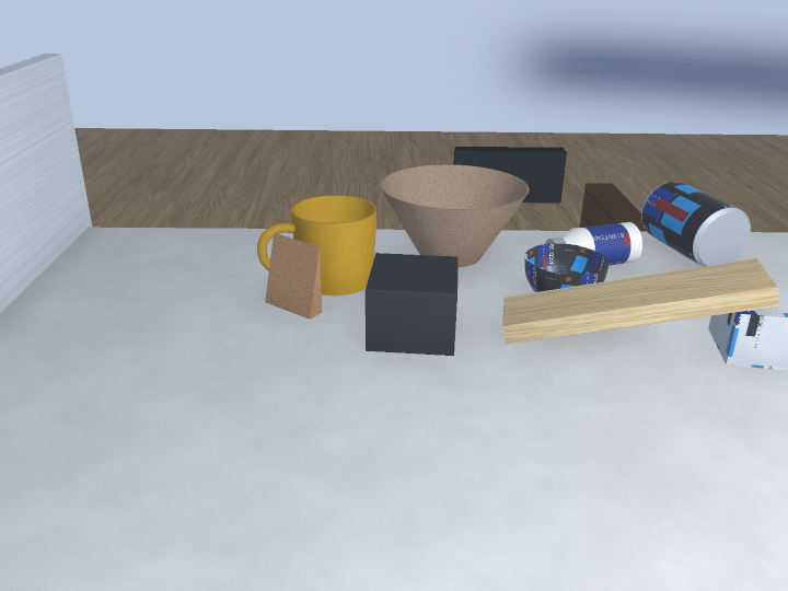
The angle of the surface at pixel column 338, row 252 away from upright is 3 degrees.
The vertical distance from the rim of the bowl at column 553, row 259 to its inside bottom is 3.7 cm.
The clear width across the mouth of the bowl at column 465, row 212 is 16.3 cm.
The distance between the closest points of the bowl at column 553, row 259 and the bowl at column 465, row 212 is 4.5 cm.
